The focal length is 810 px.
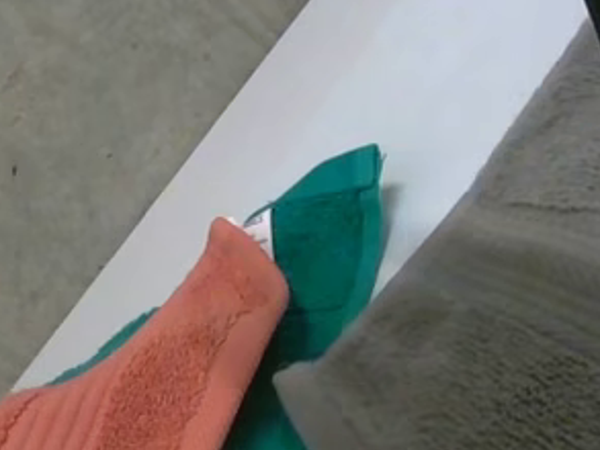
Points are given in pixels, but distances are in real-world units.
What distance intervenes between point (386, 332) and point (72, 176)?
1.267 ft

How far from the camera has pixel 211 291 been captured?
320 millimetres

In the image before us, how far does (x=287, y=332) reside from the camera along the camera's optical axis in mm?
307

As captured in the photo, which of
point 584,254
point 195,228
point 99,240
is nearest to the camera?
point 584,254

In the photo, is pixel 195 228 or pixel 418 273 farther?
pixel 195 228

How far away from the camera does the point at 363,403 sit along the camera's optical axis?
0.842 feet

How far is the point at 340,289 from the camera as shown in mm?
305

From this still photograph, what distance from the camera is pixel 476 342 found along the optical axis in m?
0.22

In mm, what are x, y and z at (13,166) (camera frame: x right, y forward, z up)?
(-212, 576, 43)

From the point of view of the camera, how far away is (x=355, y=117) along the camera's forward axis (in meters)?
0.42

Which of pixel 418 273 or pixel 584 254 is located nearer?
pixel 584 254

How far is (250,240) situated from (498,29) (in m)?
0.14

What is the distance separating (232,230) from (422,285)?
0.09 meters

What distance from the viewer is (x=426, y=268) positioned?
28.0 cm

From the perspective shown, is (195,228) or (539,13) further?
(195,228)

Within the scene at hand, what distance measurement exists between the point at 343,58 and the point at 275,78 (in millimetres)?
99

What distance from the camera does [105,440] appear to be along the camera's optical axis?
26.8 cm

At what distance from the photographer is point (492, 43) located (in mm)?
355

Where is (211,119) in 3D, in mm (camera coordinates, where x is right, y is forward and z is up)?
(-71, 633, 84)

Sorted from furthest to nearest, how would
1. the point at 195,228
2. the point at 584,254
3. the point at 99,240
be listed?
the point at 99,240
the point at 195,228
the point at 584,254

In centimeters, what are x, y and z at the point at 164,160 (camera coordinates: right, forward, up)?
(-10.6, 62.2, 5.1)

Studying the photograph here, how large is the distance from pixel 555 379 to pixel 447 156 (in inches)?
6.31

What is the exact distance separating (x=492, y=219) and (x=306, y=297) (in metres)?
0.08
